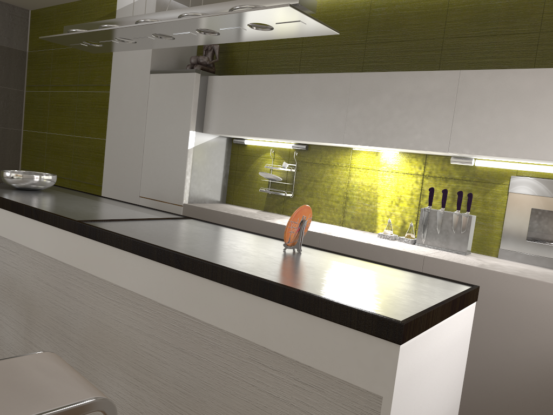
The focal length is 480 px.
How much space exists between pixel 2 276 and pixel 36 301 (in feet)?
1.42

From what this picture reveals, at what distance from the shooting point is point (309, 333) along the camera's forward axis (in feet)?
4.29

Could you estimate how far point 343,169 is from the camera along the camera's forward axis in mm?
3308

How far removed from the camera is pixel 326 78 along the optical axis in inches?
118

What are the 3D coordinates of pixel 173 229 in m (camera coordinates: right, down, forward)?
(-0.46, 0.10, 2.13)

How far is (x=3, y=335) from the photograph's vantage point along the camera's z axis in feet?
9.56

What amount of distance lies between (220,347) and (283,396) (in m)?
0.32

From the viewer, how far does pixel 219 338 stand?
5.91 ft

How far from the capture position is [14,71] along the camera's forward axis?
5.01m

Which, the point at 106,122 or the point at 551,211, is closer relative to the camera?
the point at 551,211

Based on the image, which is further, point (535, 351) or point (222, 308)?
point (535, 351)

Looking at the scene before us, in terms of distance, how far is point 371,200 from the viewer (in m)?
3.18

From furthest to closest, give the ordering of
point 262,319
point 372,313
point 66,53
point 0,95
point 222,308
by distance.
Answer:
1. point 0,95
2. point 66,53
3. point 222,308
4. point 262,319
5. point 372,313

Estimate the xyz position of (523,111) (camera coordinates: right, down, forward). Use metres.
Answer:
(1.20, -0.47, 2.32)

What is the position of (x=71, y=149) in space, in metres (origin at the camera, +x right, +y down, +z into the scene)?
(-1.96, -0.55, 4.57)

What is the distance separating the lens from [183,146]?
361cm

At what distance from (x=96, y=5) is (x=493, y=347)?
4155mm

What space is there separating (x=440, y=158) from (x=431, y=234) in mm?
477

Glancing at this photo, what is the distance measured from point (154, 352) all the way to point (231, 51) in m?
2.69

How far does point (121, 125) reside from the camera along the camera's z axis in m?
4.08

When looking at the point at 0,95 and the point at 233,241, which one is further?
the point at 0,95

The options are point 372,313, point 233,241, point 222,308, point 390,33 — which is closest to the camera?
point 372,313

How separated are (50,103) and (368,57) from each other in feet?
10.8
